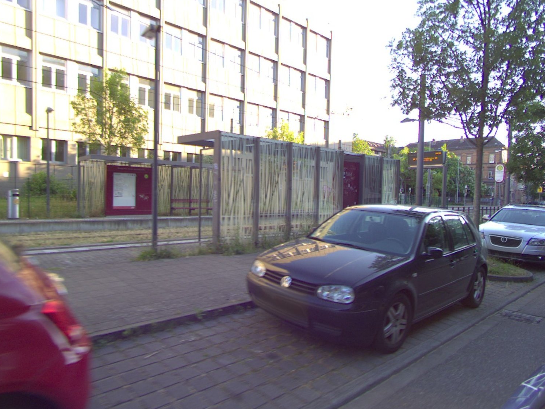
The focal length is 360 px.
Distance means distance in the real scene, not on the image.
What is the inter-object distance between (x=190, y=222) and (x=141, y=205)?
2665mm

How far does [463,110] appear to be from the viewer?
8125 mm

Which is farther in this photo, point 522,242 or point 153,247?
point 522,242

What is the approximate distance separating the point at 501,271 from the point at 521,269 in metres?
0.60

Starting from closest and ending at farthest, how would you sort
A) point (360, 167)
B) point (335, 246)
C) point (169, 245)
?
1. point (335, 246)
2. point (169, 245)
3. point (360, 167)

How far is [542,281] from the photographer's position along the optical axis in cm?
753

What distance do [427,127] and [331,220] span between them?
40.5ft

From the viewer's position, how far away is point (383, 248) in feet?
14.0

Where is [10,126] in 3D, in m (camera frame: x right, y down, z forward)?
(-16.11, -4.63, 21.02)

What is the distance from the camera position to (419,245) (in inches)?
166

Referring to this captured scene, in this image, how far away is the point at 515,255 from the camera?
29.2 feet

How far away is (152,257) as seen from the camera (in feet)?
22.4

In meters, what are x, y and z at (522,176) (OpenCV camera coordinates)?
(11.72, -1.27, 18.14)

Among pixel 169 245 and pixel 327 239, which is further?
pixel 169 245

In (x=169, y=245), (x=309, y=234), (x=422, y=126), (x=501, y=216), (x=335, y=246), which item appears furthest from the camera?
(x=422, y=126)

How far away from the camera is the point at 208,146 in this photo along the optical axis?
8.40 meters

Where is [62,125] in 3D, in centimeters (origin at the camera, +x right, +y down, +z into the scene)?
(-1398, -508, 2307)

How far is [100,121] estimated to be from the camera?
700 inches

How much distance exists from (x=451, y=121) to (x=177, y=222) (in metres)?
12.5

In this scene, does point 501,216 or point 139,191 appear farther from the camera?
point 139,191

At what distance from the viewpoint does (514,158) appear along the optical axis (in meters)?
19.0

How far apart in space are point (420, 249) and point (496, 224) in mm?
6694

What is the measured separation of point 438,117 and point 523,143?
12.1 m
